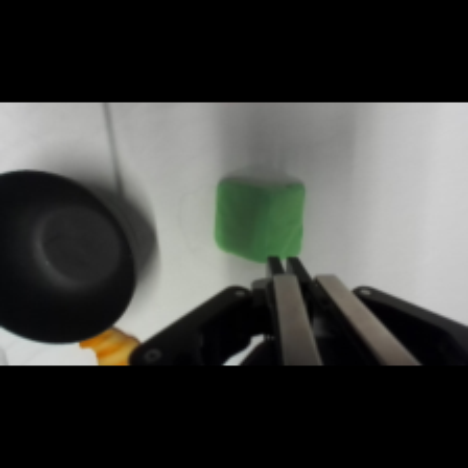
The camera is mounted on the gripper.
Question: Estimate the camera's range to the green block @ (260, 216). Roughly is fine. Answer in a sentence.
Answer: The camera sees the green block @ (260, 216) at a depth of 0.25m.

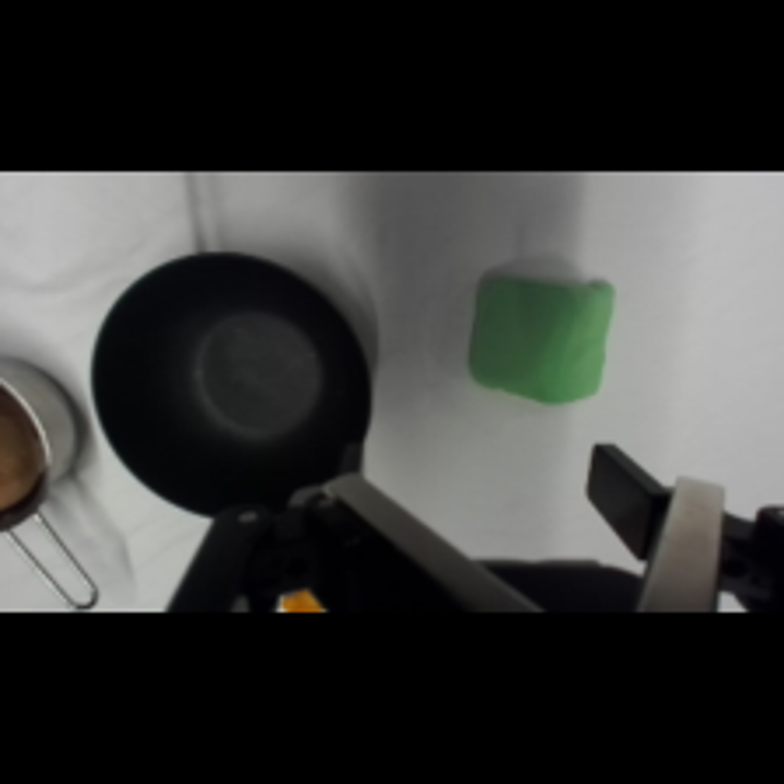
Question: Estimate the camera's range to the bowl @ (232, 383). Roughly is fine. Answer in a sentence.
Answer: The camera sees the bowl @ (232, 383) at a depth of 0.32m.

